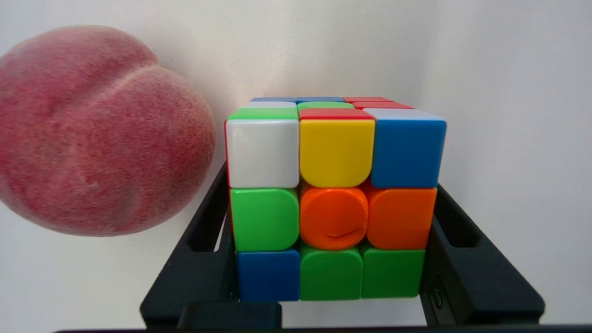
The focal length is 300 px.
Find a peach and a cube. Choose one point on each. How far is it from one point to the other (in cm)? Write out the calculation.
Peach: pixel (97, 134), depth ≈ 8.1 cm
Cube: pixel (333, 198), depth ≈ 8.4 cm
Offset in the image plane ≈ 6.7 cm
Depth offset = 8.4 − 8.1 = 0.3 cm
Straight-line distance = √(offset in the image plane² + depth offset²) = √(6.7² + 0.3²) = 6.7 cm
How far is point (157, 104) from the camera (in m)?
0.093
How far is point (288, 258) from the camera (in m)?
0.089
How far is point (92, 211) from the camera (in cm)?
8.8
